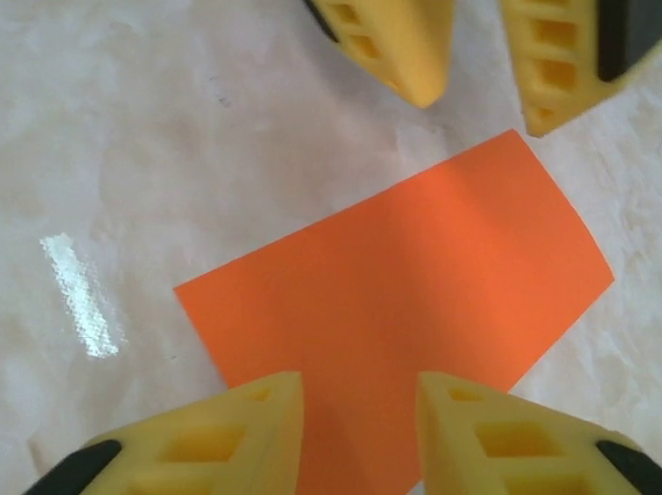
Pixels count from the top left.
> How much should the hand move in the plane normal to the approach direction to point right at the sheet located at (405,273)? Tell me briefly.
It's 1.9 cm right and 2.8 cm down.
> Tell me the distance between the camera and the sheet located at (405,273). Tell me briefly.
18.6 cm, roughly.
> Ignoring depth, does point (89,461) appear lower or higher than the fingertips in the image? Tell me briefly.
Point (89,461) is lower in the image.
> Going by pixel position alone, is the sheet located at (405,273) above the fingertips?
Yes.
